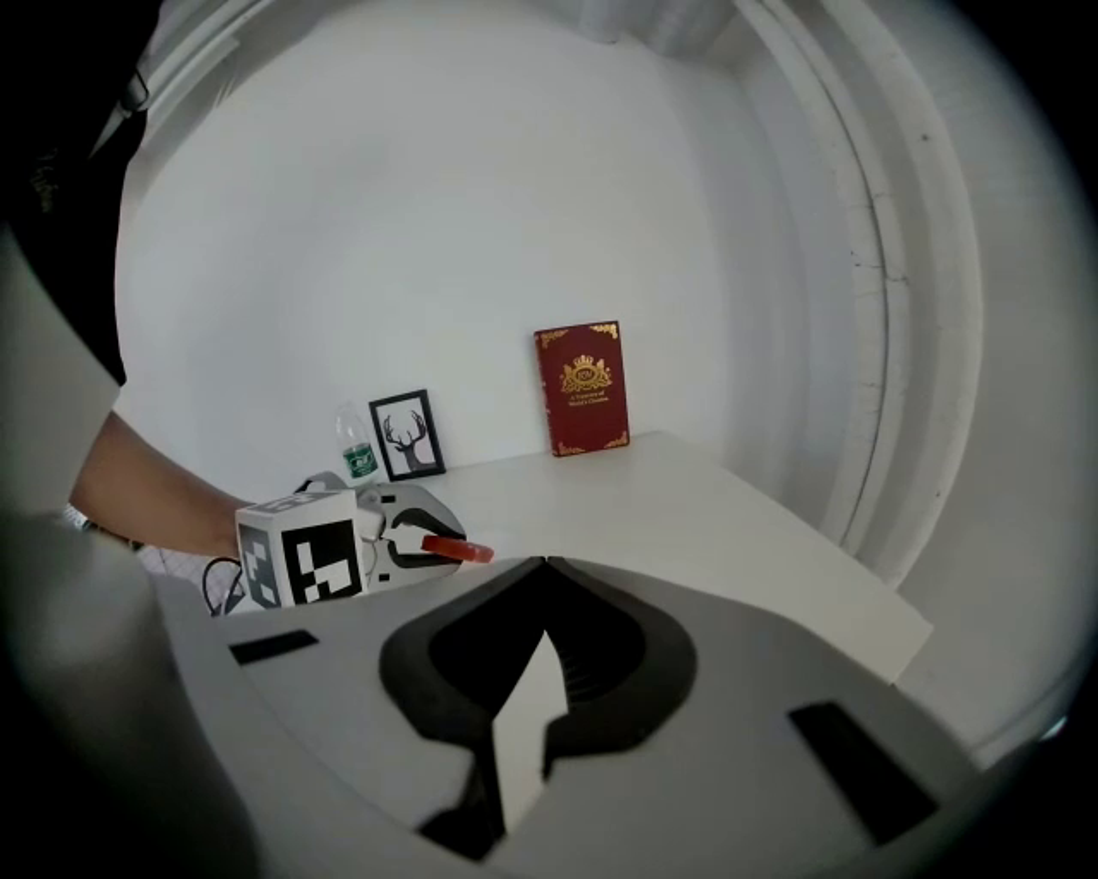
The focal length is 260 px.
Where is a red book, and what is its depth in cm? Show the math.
Pixel: (580, 368)
Opposite edges: (544, 394), (622, 382)
Span in the image = √((622 - 544)² + (394 - 382)²) = 79 px
Real span ≈ 17.0 cm
Distance from the camera = focal length · real span / span in the image = 260 · 17.0 / 79 = 55.9 cm
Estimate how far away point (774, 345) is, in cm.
58.7
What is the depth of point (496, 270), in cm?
50.2
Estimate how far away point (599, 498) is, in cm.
39.8
